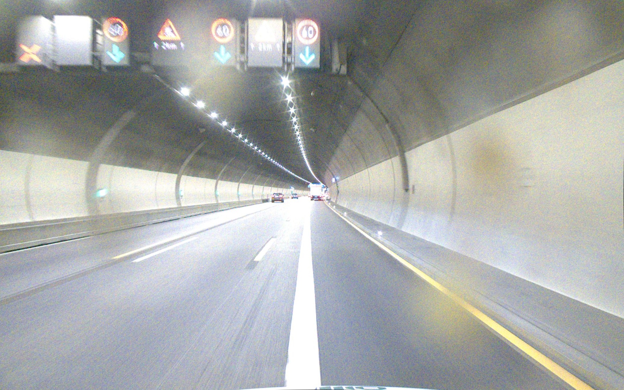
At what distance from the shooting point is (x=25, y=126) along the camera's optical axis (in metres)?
22.3

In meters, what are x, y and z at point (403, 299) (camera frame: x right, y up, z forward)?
(1.28, -1.52, 7.73)

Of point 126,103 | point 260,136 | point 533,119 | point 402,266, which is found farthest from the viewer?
point 260,136

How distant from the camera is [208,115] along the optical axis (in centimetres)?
4168

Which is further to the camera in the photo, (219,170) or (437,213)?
(219,170)

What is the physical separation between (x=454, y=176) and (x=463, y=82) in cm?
343

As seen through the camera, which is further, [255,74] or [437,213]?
[255,74]

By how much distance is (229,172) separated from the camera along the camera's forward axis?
76.2 m

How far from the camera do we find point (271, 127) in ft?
186

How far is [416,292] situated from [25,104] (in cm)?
1910

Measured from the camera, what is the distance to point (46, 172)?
83.5 feet

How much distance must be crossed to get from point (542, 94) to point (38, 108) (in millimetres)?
20615

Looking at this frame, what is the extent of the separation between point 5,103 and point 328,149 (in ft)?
122

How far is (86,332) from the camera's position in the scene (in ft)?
19.0

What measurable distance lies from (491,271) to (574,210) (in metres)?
2.27

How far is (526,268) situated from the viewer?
29.5ft

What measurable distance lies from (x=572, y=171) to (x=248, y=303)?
526 centimetres

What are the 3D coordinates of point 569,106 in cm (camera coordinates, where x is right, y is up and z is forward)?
(382, 123, 795)

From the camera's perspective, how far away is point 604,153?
718 centimetres

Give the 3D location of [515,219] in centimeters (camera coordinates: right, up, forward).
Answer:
(381, -50, 1006)

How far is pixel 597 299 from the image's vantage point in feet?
22.3

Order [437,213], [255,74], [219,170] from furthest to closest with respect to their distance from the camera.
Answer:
[219,170] > [255,74] > [437,213]

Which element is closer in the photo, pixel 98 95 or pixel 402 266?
pixel 402 266
